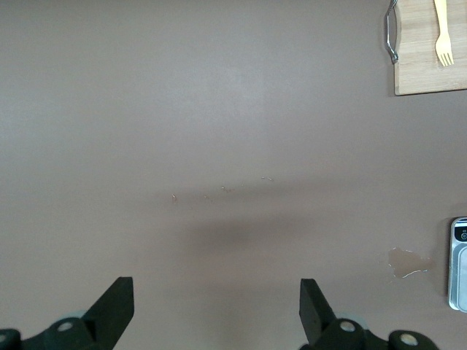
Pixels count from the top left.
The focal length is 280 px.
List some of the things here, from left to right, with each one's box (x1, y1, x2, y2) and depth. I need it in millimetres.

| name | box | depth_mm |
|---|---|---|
| water puddle | [388, 247, 434, 279] | 597 |
| wooden tray | [395, 0, 467, 96] | 524 |
| wooden fork | [434, 0, 454, 66] | 513 |

